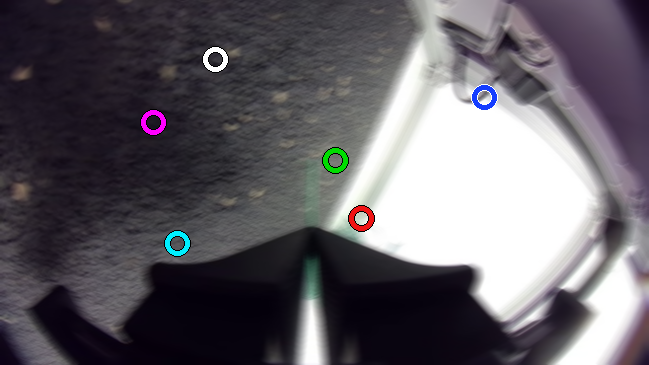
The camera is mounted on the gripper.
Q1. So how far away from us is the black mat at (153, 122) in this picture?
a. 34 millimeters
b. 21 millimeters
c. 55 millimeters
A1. c

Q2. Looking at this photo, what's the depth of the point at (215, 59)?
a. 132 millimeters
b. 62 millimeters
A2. b

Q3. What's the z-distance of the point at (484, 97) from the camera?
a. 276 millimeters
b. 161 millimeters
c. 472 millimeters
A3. c

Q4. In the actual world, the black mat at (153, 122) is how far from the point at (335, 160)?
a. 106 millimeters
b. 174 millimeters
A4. b

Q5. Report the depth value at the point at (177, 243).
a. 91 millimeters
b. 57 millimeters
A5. a

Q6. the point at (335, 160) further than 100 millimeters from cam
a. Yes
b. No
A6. a

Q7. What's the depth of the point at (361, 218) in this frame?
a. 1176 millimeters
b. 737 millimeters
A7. b

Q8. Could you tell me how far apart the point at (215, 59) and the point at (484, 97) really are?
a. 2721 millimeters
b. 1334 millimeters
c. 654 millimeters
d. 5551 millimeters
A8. c

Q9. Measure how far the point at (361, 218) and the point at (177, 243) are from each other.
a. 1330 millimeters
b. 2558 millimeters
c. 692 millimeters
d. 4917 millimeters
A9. c

